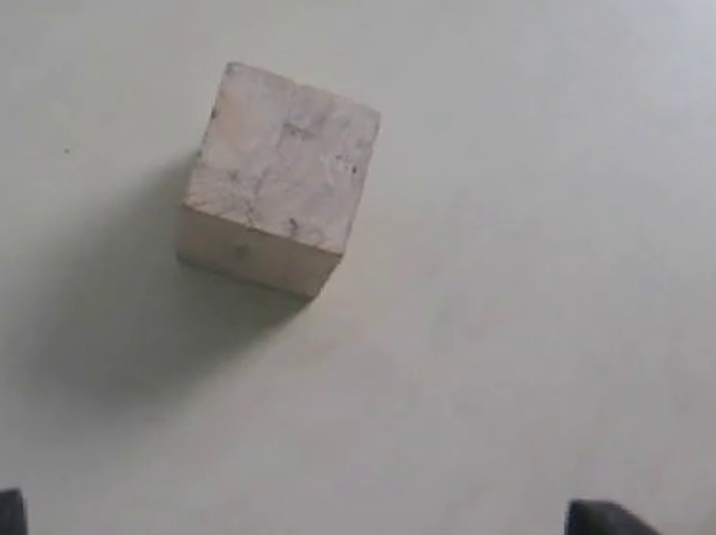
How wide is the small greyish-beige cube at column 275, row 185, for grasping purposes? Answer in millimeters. roughly 37 mm
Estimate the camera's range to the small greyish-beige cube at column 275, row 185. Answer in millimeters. 216 mm from the camera.
